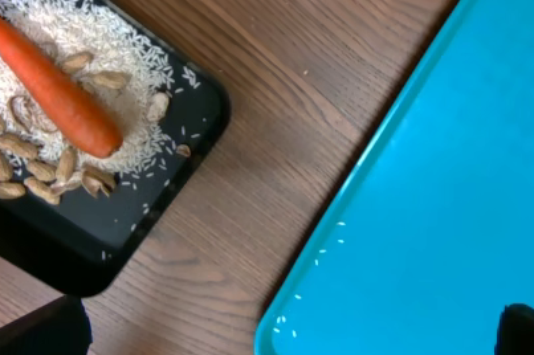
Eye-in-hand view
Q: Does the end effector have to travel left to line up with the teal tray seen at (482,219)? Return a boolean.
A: False
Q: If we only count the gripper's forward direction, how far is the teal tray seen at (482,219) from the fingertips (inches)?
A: The teal tray seen at (482,219): 9.0 inches.
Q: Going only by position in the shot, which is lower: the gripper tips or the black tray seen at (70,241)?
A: In the shot, the gripper tips appear lower than the black tray seen at (70,241).
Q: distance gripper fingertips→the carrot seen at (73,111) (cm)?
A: 24.1 centimetres, roughly.
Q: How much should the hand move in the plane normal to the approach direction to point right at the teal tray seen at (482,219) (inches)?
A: To center the teal tray seen at (482,219) on the tool axis, the gripper moves 6.1 inches right and 4.8 inches down.
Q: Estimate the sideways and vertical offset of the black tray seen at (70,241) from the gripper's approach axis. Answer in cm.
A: It's 17.2 centimetres left and 12.3 centimetres down in the gripper's frame.
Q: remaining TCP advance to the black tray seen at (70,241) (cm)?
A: About 19.9 centimetres along the axis.
